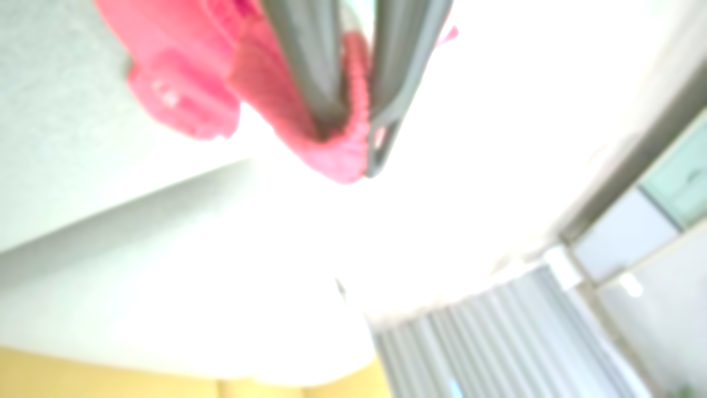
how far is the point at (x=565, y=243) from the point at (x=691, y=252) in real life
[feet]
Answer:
I get 2.5 ft.
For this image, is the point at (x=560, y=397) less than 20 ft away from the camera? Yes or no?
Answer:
yes
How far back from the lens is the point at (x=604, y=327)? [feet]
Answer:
It's roughly 8.0 ft from the lens.
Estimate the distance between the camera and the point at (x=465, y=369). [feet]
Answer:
10.0 ft.
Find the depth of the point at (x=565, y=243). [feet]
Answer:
I'd estimate 8.1 ft.
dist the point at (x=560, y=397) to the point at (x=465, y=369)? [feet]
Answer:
About 2.8 ft.
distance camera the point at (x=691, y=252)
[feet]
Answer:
Estimated at 5.9 ft.
